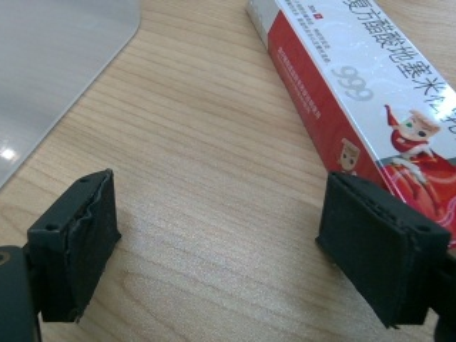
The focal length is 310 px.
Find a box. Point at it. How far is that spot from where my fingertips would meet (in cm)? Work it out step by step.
Where the fingertips would meet: pixel (216, 188), depth ~ 11.2 cm
Box: pixel (396, 131), depth ~ 9.6 cm
Ahead = object depth - fingertip depth = 9.6 - 11.2 = -1.6 cm
Right of the fingertips ~ 5.5 cm
Down from the fingertips ~ -1.9 cm
Total distance = sqrt(ahead**2 + right**2 + down**2) = sqrt((-1.6)**2 + 5.5**2 + (-1.9)**2) = 6.0 cm
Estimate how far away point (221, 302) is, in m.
0.10
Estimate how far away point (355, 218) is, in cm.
7.3
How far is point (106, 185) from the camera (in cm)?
8.2
